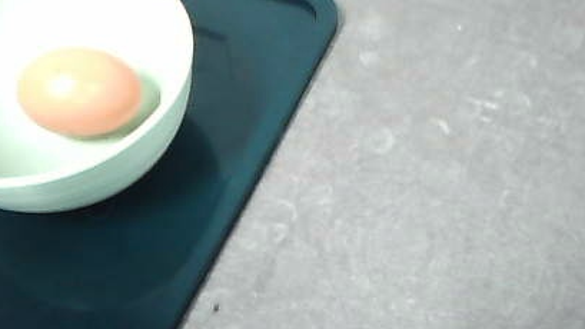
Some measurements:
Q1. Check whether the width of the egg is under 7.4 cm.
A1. yes

